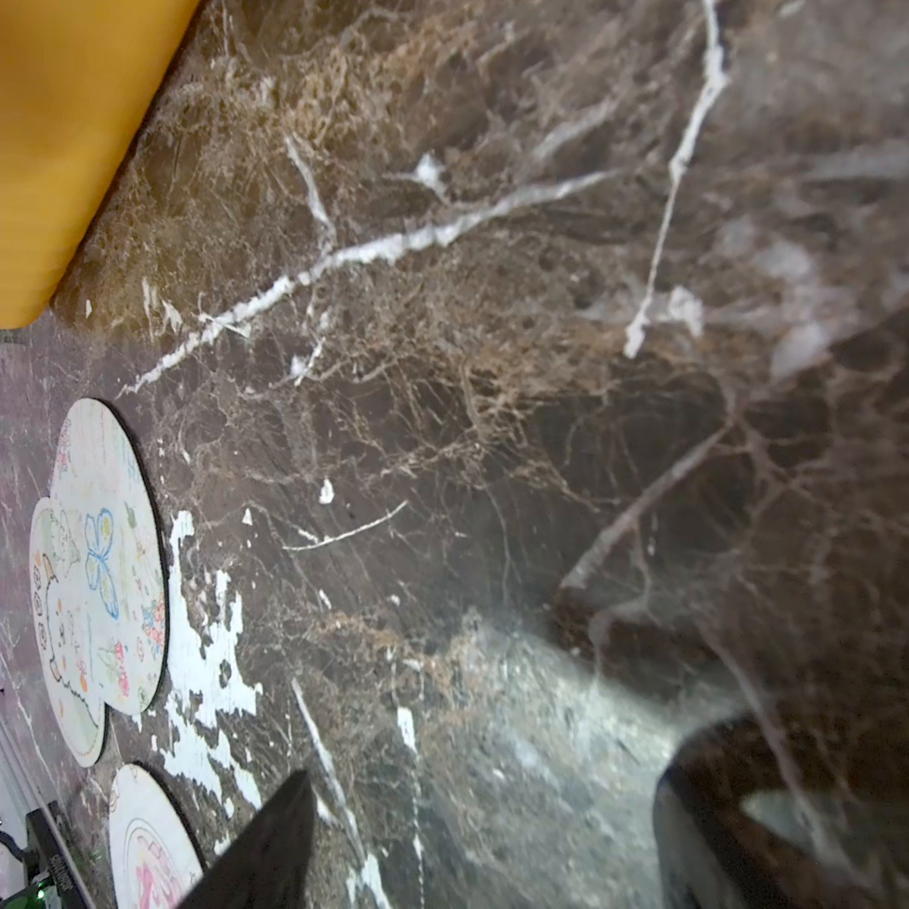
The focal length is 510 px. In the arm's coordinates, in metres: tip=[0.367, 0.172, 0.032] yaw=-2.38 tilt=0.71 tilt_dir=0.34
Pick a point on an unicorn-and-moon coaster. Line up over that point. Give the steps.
Unicorn-and-moon coaster: at (98, 591)
Spot straight below the gripper: (546, 682)
Offset right in the image ≈ -0.300 m
Offset up in the image ≈ -0.066 m, ignoring height (the point only appears above the landing spot because of the viewpoint)
Image right, in the arm's axes = (cos(yaw), sin(yaw)) = (cos(-2.38), sin(-2.38)) = (-0.724, -0.690)
Image up, in the arm's axes = (-sin(yaw), cos(yaw)) = (0.690, -0.724)
Move = offset right × image right + offset up × image up = -0.300 × (-0.724, -0.690) + (-0.066) × (0.690, -0.724) = (0.172, 0.255) m
Goal = tip + move = (0.367, 0.172) + (0.172, 0.255) = (0.539, 0.427) m
Length of the move = √(0.172² + 0.255²) = 0.308 m
Lined up before moving (within 0.02 m)? 0.308 ≥ 0.02, so no
